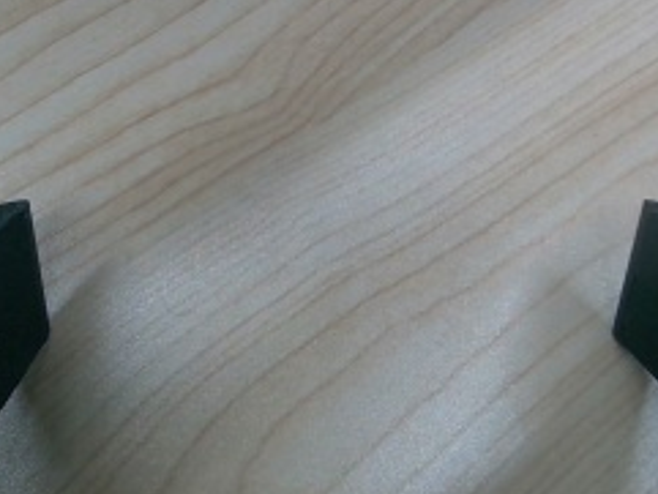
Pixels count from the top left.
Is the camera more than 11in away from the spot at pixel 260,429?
No
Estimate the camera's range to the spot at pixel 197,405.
4.9in
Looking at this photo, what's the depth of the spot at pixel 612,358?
5.3in
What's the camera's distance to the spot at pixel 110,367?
4.8in
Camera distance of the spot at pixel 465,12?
6.5in
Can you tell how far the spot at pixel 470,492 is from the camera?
4.9in
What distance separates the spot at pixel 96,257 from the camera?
5.1in
